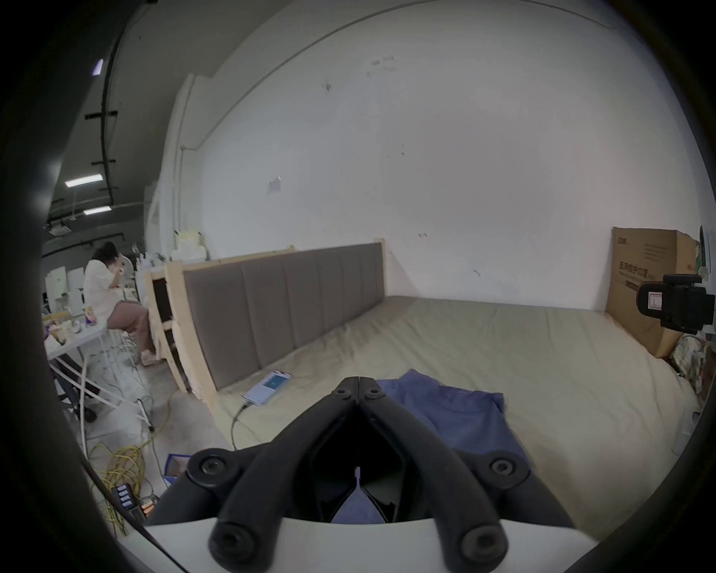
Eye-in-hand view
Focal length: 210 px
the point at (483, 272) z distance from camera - 1083 millimetres.
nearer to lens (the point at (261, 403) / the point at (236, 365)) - The point at (261, 403).
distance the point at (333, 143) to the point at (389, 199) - 671 millimetres.
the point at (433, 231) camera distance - 1188 millimetres.
